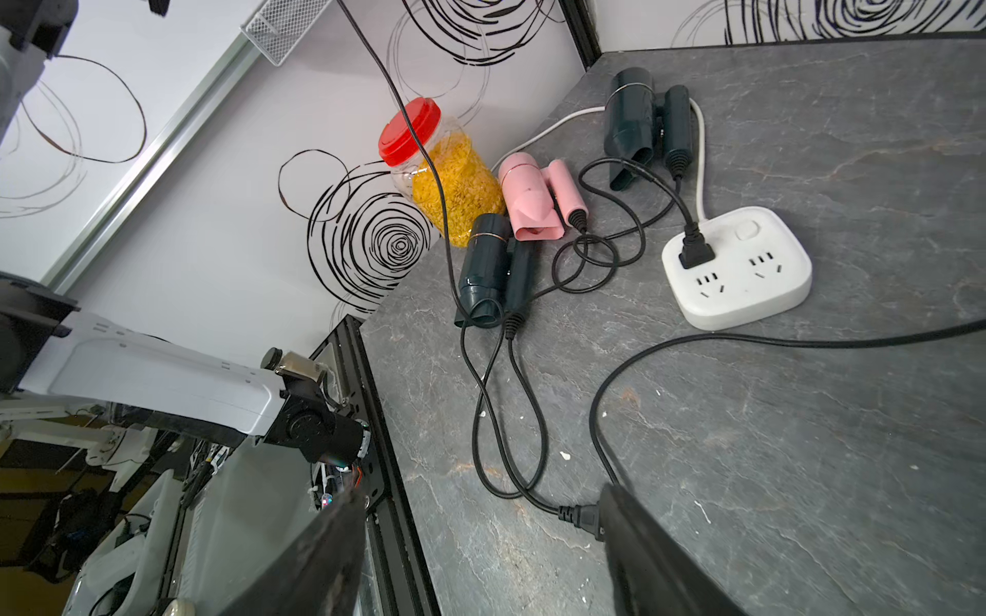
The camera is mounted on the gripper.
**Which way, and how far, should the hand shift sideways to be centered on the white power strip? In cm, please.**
That's 22.8 cm to the right.

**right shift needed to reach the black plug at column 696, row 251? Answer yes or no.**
Yes.

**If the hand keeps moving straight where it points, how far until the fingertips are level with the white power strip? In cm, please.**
20.8 cm more.

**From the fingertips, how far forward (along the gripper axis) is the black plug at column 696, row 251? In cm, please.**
Looks like 24.4 cm.

